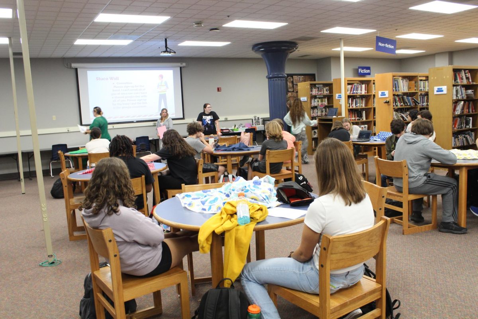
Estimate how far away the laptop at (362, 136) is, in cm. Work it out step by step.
Opposite edges: (352, 139), (369, 140)
True size: about 28.8 cm
Apparent size = sqrt((369 - 352)^2 + (140 - 139)^2) = 17 px
Focal length: about 410 px
Depth = focal length * true size / apparent size = 410 * 28.8 / 17 = 694.6 cm
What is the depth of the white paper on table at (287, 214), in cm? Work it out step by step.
Opposite edges: (267, 210), (304, 215)
True size: about 22.2 cm
Apparent size = sqrt((304 - 267)^2 + (215 - 210)^2) = 37 px
Depth = focal length * true size / apparent size = 410 * 22.2 / 37 = 246.0 cm
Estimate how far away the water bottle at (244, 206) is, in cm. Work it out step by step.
Opposite edges: (241, 192), (244, 225)
True size: about 18.6 cm
Apparent size = sqrt((244 - 241)^2 + (225 - 192)^2) = 33 px
Depth = focal length * true size / apparent size = 410 * 18.6 / 33 = 231.1 cm
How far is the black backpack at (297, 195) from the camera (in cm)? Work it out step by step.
Opposite edges: (276, 188), (313, 200)
True size: about 25.6 cm
Apparent size = sqrt((313 - 276)^2 + (200 - 188)^2) = 39 px
Depth = focal length * true size / apparent size = 410 * 25.6 / 39 = 269.1 cm
